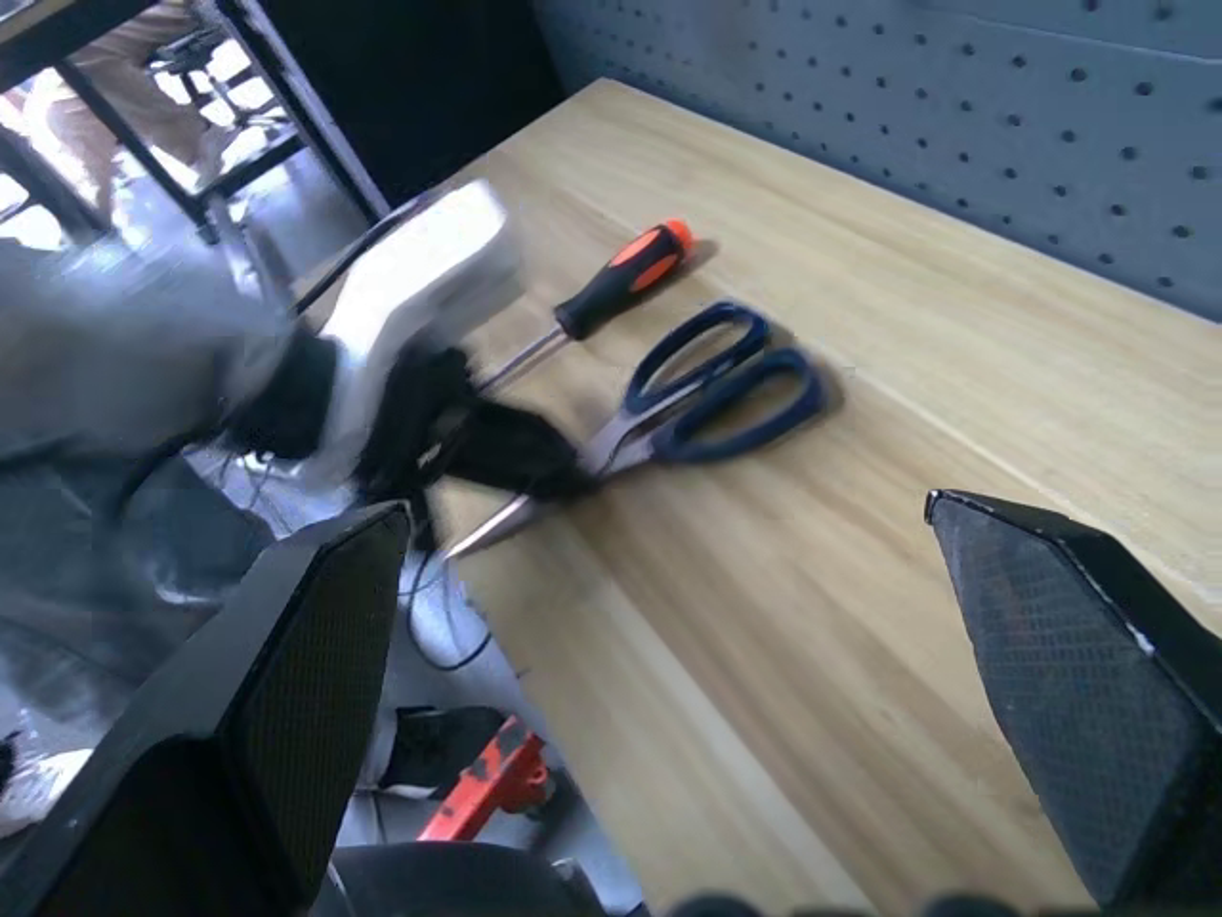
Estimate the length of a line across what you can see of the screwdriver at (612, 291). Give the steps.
Physical span ≈ 12.0 cm
Opposite edges: (519, 373), (687, 226)
Span in pixels = √((687 − 519)² + (373 − 226)²) = 223 px
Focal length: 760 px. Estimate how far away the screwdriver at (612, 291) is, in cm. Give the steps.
Distance from the camera = focal length × physical span ÷ span in pixels = 760 × 12.0 ÷ 223 = 40.9 cm
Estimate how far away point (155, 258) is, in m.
0.237
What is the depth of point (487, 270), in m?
0.246
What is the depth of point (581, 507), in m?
0.336
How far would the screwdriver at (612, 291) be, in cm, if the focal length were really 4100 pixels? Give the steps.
Distance from the camera = focal length × physical span ÷ span in pixels = 4100 × 12.0 ÷ 223 = 220.6 cm
